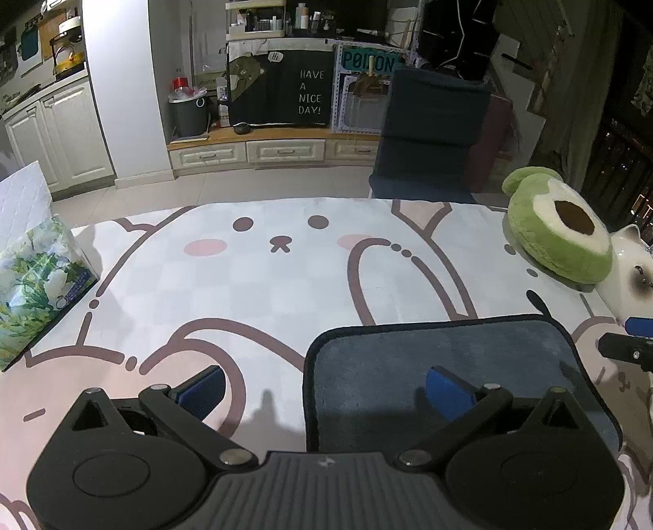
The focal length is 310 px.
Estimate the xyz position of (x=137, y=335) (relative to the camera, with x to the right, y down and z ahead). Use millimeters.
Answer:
(-174, 34, 244)

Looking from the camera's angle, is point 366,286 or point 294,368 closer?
point 294,368

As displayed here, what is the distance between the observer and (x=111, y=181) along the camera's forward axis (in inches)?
64.64

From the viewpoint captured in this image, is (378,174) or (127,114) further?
(127,114)

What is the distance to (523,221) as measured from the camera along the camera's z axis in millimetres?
316

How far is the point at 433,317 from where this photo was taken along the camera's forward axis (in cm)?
28.1

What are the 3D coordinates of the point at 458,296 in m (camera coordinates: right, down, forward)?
(0.140, -0.002, 0.300)

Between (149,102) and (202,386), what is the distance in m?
1.90

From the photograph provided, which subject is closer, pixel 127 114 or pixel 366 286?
pixel 366 286

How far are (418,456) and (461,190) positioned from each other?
1202mm

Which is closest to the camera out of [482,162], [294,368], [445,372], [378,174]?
[445,372]

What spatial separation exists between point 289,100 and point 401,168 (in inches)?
39.63

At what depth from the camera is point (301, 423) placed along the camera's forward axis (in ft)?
0.70

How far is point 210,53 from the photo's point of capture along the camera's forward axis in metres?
1.45

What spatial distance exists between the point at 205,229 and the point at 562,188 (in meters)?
0.49

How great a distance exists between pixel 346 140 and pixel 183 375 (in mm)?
1827

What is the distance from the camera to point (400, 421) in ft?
0.68

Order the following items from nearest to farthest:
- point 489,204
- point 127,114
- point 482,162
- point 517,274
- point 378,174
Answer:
1. point 517,274
2. point 378,174
3. point 127,114
4. point 482,162
5. point 489,204

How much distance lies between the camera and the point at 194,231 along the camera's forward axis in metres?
0.33

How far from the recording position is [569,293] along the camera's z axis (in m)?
0.32

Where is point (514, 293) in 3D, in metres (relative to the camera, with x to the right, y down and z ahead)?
(0.223, -0.005, 0.311)

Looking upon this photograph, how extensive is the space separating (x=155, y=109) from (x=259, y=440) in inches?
74.46

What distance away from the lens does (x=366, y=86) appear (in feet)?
4.68
